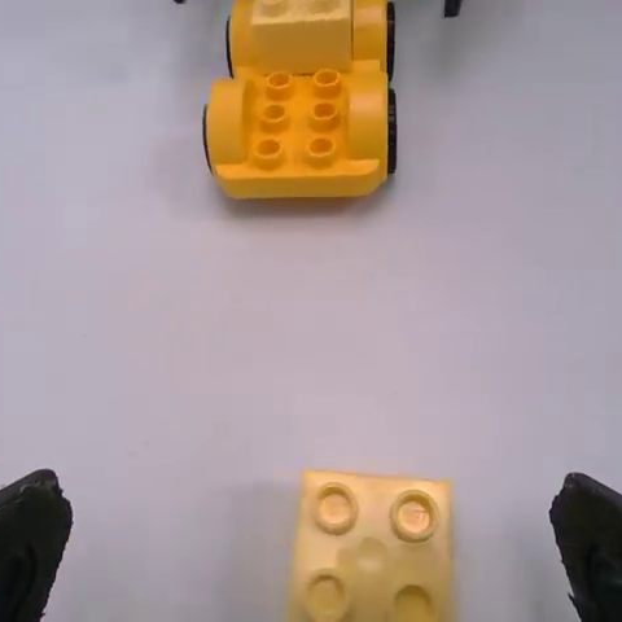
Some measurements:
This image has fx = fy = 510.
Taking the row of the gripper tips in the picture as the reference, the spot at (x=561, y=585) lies below it.
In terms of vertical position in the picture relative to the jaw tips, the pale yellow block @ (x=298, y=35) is further up.
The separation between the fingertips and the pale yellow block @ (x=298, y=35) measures 5.6 inches.
